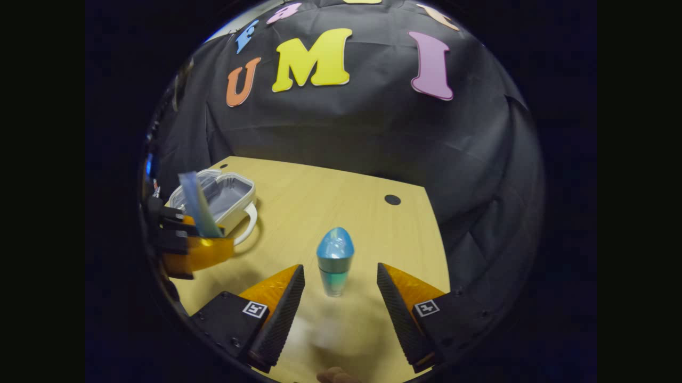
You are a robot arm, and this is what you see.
Distance from the spot at column 234, row 205 to the spot at column 210, row 184 (cm)?
=> 21.2
Give me the direct distance from the spot at column 409, row 171 to the spot at column 284, row 187. In cm, please.
=> 47.2
which is nearer, the spot at column 319, row 308 or the spot at column 234, row 205
=> spot at column 319, row 308
I'm trying to tell which is farther from the camera, the spot at column 339, row 323 or the spot at column 210, row 184.
=> spot at column 210, row 184
From this vantage point, how far off is the spot at column 217, row 208 (cm)?
=> 43.6
